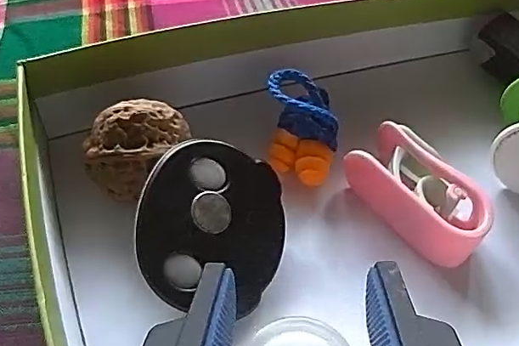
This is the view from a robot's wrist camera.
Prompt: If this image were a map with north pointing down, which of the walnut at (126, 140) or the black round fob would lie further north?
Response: the black round fob

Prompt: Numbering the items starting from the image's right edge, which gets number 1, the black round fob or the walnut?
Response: the black round fob

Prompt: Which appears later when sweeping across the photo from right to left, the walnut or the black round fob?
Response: the walnut

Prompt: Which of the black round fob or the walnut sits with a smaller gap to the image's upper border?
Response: the walnut

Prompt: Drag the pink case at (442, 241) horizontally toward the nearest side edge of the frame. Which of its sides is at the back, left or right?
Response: left

